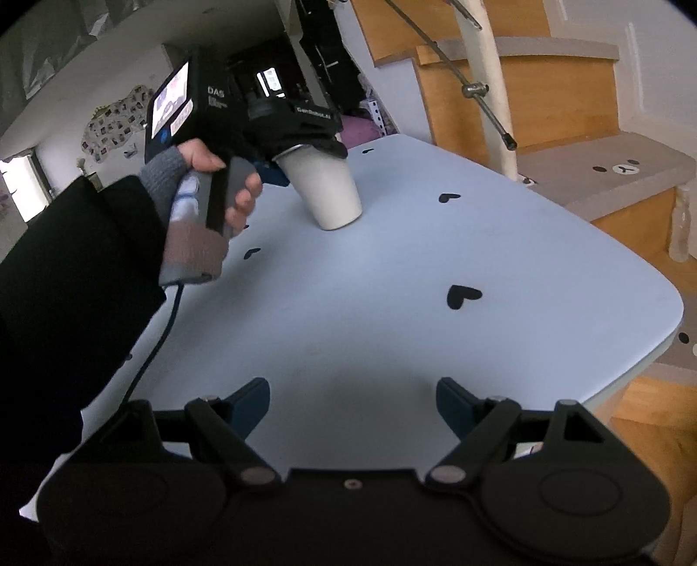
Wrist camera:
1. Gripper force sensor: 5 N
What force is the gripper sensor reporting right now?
The gripper force sensor is reporting 5 N.
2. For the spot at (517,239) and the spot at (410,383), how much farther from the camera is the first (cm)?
6.8 cm.
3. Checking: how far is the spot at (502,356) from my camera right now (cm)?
17.1 cm.
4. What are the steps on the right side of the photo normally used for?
They are used for walking up or down between different levels of a building.
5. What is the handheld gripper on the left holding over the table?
It is holding a white cup in its jaws, just over the tabletop.
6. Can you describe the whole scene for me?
A person in dark sleeves holds a handheld gripper that grasps a white cup over a pale table dotted with dark heart-shaped marks. Wooden stairs with grey treads rise on the right, and a room with a decorated white wall is visible in the background. The dark jaws of another gripper show along the bottom edge.
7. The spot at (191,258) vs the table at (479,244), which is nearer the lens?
The spot at (191,258).
